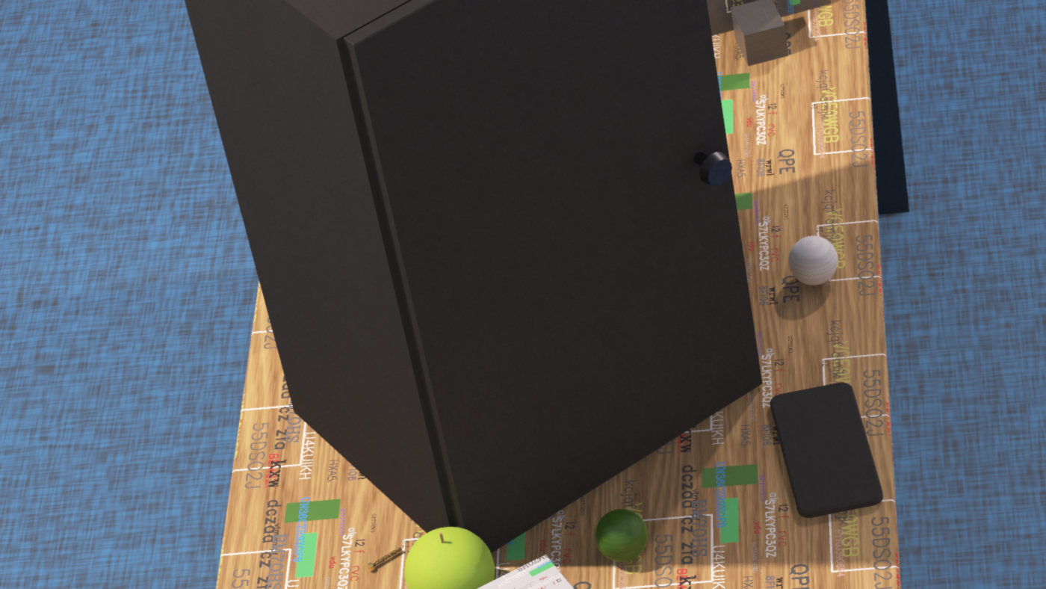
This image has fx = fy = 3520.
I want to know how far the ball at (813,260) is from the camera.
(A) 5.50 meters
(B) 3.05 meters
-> B
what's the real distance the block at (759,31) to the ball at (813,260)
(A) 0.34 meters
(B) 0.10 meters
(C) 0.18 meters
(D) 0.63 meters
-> A
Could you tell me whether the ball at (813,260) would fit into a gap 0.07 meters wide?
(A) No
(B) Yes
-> B
